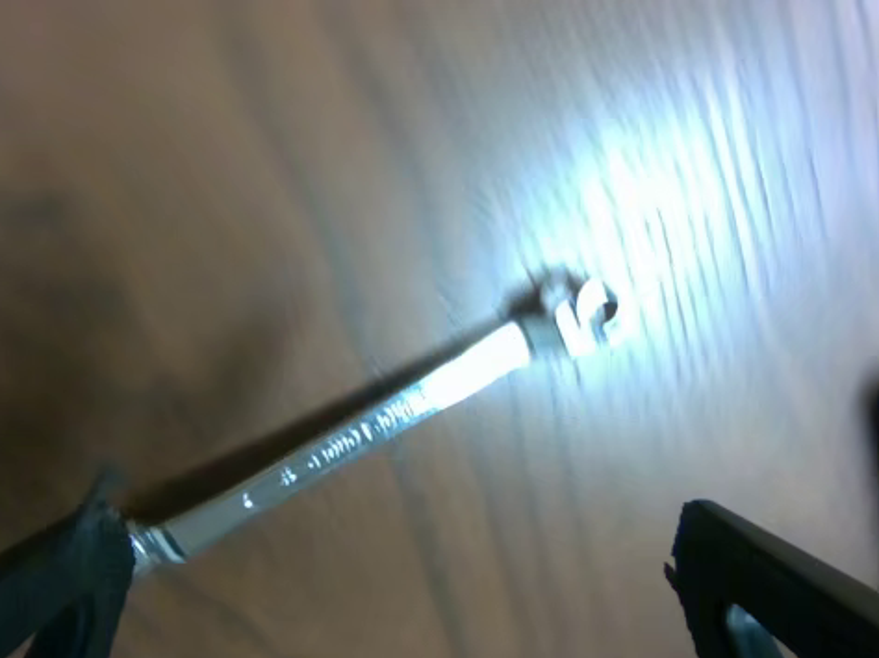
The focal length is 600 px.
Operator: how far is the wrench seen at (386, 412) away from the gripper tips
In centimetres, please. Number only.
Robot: 6.9
